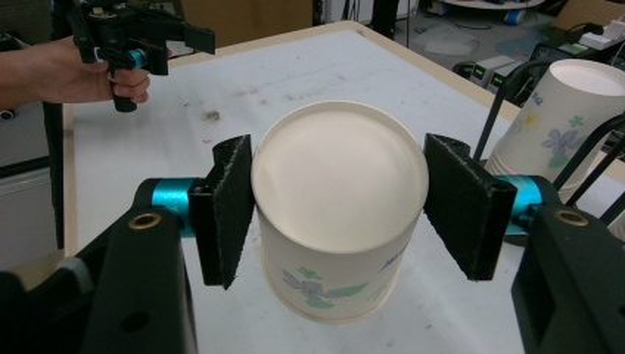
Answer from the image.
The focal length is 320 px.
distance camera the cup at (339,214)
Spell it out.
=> Nine centimetres.
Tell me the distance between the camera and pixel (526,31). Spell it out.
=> Two hundred thirty-nine centimetres.
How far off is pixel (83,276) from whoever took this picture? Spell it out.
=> Seven centimetres.
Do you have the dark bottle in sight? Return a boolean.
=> False
